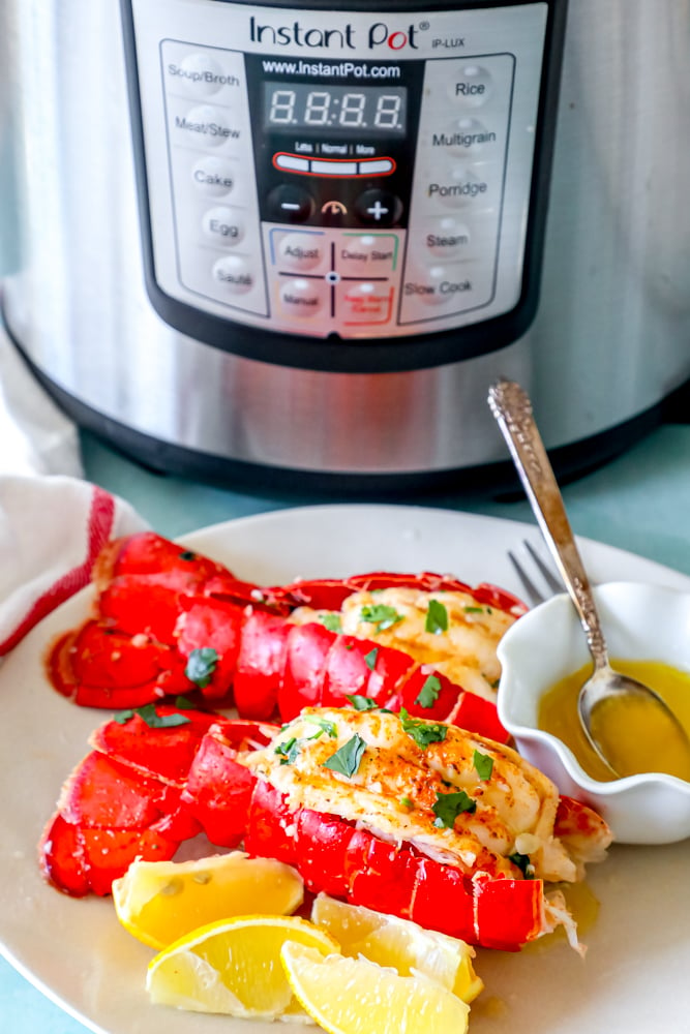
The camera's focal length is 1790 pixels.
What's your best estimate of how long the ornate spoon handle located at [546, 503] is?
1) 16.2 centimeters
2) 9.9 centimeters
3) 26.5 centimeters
2)
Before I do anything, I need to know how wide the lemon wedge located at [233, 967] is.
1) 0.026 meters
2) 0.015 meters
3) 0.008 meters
1)
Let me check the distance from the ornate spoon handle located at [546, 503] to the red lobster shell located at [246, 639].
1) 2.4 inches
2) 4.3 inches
2)
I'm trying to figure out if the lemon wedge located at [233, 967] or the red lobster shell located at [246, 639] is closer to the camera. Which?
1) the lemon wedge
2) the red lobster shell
1)
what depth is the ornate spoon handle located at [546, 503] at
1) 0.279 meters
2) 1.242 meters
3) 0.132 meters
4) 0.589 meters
4)
